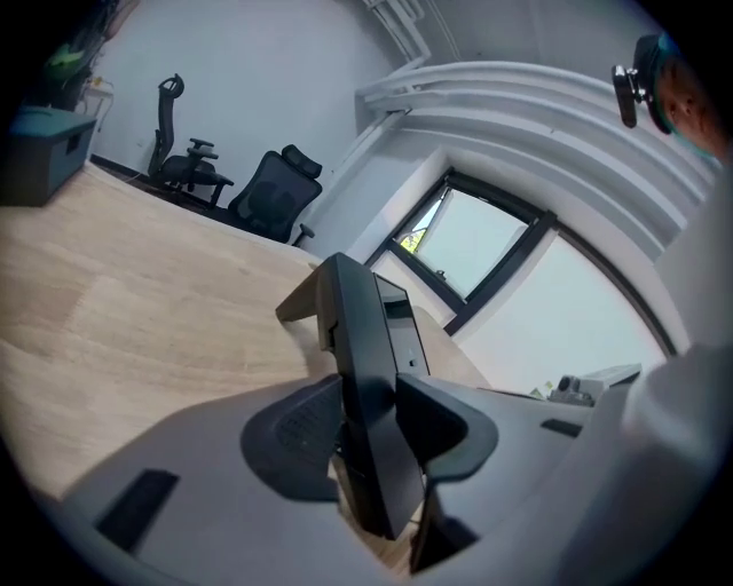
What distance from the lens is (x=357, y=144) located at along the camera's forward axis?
4.358 ft

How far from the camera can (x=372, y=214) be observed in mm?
1257

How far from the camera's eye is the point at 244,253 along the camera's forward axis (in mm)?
205

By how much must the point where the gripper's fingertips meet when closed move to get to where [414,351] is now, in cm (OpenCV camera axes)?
(3.6, 0.3, 4.1)

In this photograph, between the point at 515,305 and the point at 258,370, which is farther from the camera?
the point at 515,305

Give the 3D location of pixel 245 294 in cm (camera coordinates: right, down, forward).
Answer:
(-12.4, 0.4, 15.7)

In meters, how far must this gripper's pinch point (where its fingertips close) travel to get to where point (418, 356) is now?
0.061

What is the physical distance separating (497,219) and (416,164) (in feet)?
2.426

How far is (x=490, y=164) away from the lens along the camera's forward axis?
0.828m

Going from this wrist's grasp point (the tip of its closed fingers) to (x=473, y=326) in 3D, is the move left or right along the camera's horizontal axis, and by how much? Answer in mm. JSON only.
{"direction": "right", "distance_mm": 661}

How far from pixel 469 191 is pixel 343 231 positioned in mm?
1061

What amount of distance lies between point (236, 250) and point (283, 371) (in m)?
0.177

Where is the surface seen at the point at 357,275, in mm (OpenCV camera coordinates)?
(-6, -11, 124)

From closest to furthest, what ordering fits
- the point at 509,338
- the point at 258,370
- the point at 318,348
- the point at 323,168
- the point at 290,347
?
the point at 258,370
the point at 290,347
the point at 318,348
the point at 509,338
the point at 323,168

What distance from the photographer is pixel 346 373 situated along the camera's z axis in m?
0.097

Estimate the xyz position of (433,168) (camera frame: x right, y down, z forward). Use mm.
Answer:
(530, -965, 1147)

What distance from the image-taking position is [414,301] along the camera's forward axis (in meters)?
1.236

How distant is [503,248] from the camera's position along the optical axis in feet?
3.322

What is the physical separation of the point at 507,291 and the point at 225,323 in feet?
4.073

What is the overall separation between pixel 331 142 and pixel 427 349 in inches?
82.77

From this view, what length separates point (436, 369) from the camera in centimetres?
35.3

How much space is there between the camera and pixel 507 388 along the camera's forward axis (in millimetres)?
767

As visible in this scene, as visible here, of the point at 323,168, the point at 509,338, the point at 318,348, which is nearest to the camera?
the point at 318,348

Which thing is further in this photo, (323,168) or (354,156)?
(323,168)

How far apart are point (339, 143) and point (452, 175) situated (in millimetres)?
1244

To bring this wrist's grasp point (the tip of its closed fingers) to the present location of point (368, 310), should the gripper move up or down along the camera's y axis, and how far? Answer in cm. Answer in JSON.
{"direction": "up", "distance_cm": 4.0}
